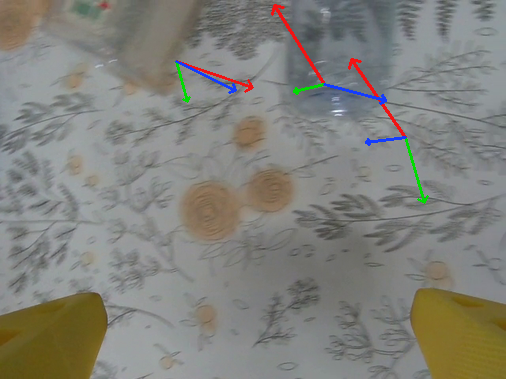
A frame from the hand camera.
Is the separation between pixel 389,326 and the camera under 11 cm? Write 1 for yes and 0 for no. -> 0
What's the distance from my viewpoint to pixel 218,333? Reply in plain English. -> I'd estimate 19.2 cm.
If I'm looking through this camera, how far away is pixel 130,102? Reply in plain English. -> It's roughly 21.3 cm from the lens.
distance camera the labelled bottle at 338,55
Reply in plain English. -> Estimated at 18.5 cm.
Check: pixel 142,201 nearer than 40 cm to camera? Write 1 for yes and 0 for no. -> 1
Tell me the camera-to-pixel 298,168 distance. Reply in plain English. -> Pixel 298,168 sits about 18.7 cm away.
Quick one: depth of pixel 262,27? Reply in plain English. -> I'd say 19.6 cm.
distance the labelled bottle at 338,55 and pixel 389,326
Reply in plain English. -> Around 16.1 cm.
